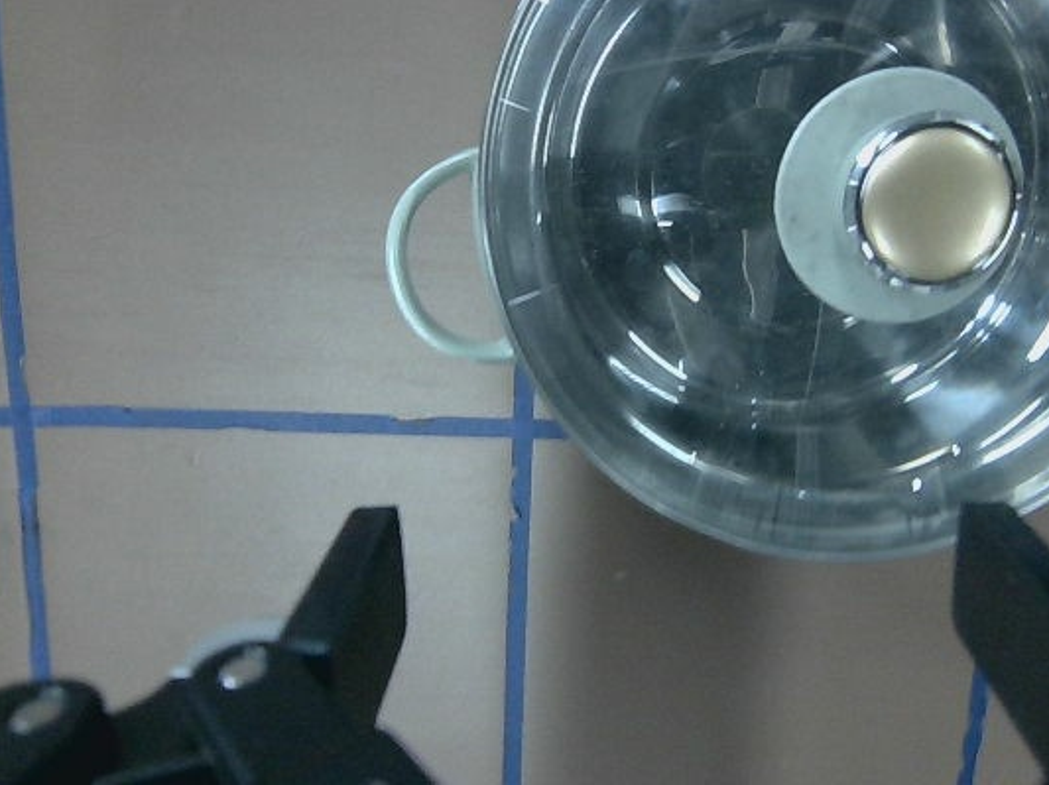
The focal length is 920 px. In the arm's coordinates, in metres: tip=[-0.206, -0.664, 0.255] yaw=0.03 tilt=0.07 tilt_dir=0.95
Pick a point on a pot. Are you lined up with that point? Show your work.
Pot: at (845, 166)
Where the gripper would land: (628, 322)
Error right in the picture: about 0.054 m
Error up in the picture: about 0.061 m
Picture right, in the arm's axes = (cos(yaw), sin(yaw)) = (cos(0.03), sin(0.03)) = (1.000, 0.030)
Picture up, in the arm's axes = (-sin(yaw), cos(yaw)) = (-0.030, 1.000)
Move = error right * picture right + error up * picture up = 0.054 * (1.000, 0.030) + 0.061 * (-0.030, 1.000) = (0.052, 0.063) m
Target = tip + move = (-0.206, -0.664) + (0.052, 0.063) = (-0.154, -0.601) m
Length of the move = sqrt(0.052^2 + 0.063^2) = 0.082 m
Lined up (within 0.02 m)? 0.082 >= 0.02, so no
